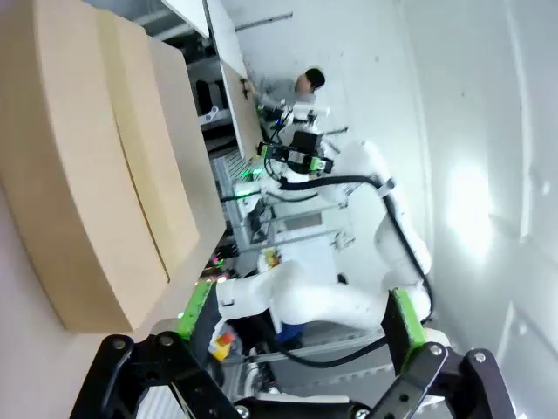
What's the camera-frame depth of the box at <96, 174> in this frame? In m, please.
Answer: 0.28 m.
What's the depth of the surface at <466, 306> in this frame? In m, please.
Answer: 3.14 m.
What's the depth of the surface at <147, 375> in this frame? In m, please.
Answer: 0.09 m.
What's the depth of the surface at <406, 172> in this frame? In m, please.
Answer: 3.82 m.
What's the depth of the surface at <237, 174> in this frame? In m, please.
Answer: 1.98 m.
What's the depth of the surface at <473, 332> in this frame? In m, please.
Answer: 2.97 m.
